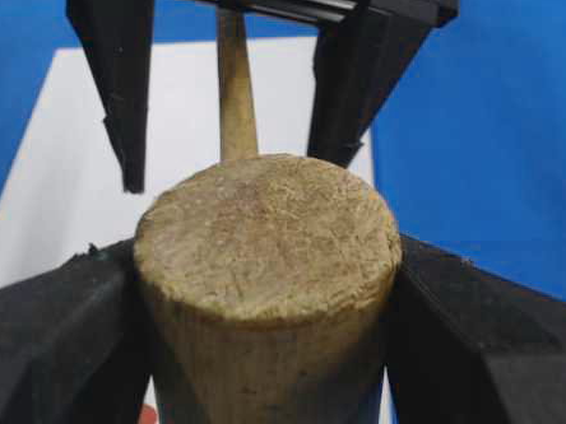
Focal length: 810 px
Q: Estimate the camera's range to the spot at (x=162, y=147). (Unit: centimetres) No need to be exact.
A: Roughly 50 centimetres
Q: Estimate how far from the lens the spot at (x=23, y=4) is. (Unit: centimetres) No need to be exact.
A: Roughly 65 centimetres
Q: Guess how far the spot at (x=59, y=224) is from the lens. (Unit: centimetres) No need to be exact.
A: Roughly 46 centimetres
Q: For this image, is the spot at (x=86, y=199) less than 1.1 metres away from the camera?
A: Yes
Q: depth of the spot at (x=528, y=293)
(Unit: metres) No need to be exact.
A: Roughly 0.12 metres
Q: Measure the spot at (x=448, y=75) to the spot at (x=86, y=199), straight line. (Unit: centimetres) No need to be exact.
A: Roughly 25 centimetres
